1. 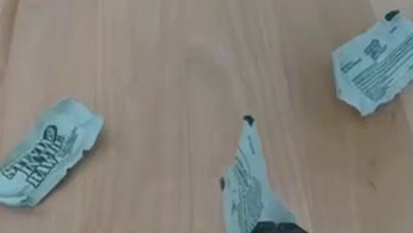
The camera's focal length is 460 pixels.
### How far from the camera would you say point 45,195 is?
7.8 inches

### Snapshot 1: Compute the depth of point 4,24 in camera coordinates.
10.3 inches

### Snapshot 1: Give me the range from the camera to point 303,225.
6.9 inches

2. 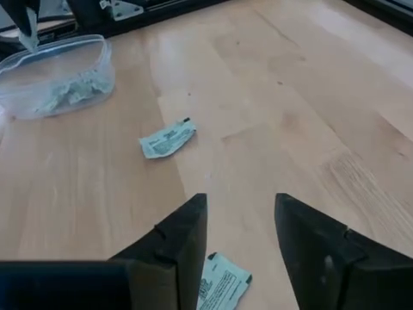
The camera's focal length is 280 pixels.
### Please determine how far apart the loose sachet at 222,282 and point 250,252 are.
1.1 inches

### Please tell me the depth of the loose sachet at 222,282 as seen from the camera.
7.1 inches

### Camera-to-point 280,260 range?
7.2 inches

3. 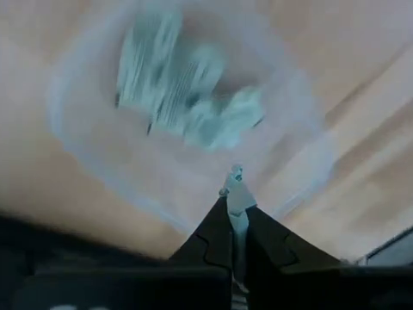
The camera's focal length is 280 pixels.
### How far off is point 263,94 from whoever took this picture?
6.8 inches

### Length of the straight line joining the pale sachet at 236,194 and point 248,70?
3.4 inches

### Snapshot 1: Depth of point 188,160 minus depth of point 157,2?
-2.2 inches

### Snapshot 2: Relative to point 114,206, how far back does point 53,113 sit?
4.2 inches

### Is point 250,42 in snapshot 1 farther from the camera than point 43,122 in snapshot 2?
no

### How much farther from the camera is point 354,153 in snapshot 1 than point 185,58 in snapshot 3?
1.8 inches

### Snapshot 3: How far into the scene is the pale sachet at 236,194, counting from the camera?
4.1 inches

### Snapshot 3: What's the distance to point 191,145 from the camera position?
7.1 inches

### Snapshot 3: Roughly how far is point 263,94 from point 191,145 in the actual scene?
2.2 inches

